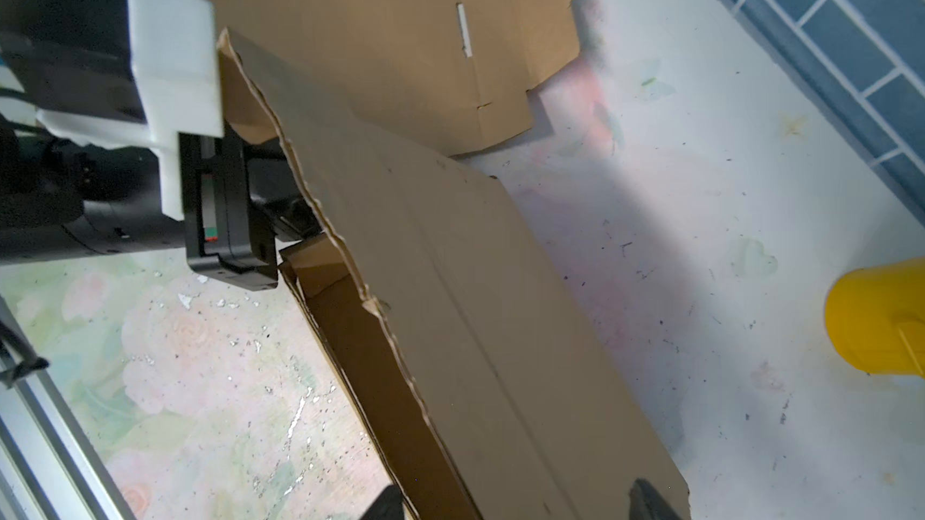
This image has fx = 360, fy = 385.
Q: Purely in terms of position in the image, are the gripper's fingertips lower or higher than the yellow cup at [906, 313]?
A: lower
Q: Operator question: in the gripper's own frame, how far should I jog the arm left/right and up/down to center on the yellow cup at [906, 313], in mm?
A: 299 millimetres right, 46 millimetres down
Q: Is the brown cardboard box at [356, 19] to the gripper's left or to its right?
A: left
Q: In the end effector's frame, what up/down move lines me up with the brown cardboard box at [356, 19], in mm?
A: 154 millimetres up
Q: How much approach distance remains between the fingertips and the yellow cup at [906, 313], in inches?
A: 6.8 inches
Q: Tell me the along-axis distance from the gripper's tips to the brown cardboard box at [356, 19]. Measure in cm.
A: 38.2 centimetres
